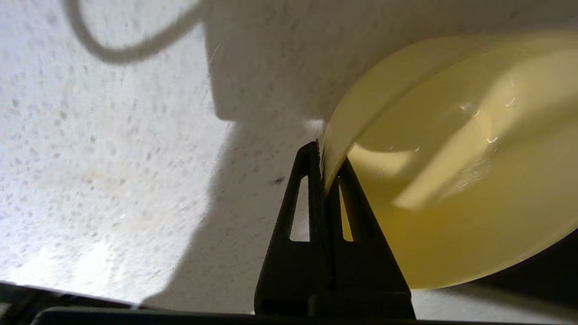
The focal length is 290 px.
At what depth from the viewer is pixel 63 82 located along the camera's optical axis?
147 millimetres

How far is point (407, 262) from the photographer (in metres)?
0.162

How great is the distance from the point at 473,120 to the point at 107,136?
8.02 inches

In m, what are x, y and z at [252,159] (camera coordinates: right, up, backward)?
(-0.023, 0.005, -0.181)

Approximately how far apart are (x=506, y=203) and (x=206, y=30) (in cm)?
17.9

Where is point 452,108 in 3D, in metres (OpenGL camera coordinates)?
(0.088, 0.032, -0.157)

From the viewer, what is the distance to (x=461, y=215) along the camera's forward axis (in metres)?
0.168

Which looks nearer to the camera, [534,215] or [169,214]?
[534,215]

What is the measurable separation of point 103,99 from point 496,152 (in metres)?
0.214

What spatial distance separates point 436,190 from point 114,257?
22.6cm

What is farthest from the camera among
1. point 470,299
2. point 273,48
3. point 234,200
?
point 470,299

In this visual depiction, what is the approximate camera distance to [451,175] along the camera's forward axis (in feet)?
0.567

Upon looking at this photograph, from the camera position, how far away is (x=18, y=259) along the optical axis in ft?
0.673

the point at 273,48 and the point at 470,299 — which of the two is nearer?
the point at 273,48

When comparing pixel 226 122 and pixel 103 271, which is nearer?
pixel 226 122

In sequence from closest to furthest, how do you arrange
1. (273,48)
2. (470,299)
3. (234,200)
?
(273,48), (234,200), (470,299)

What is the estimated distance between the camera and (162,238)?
209mm

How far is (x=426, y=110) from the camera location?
6.26 inches

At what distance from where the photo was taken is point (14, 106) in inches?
5.96

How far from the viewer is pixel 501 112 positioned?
15.0cm

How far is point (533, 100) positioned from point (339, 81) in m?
0.092

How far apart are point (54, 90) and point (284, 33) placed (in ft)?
0.398

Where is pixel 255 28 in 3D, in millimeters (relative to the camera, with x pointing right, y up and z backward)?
(-16, 67, -141)
